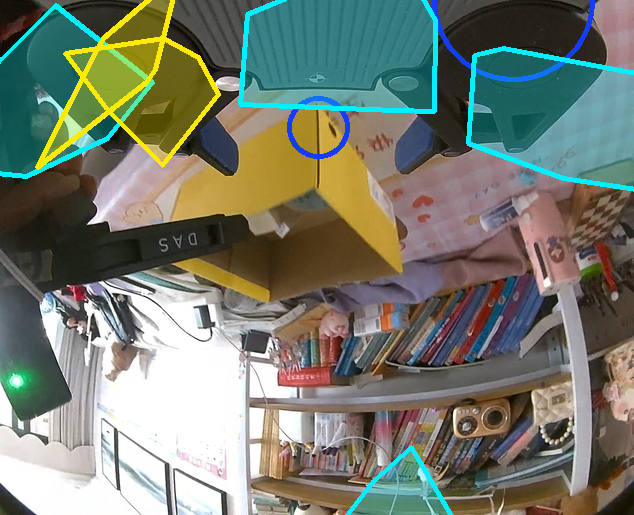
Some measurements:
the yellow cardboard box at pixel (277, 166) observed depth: 0.267 m
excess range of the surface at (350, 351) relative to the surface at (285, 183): 0.567 m
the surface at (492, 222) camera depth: 0.437 m
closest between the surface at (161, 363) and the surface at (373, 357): the surface at (373, 357)
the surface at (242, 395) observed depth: 0.849 m
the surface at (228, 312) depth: 0.747 m
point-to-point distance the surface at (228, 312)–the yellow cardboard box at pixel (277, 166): 0.578 m
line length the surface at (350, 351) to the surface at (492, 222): 0.555 m
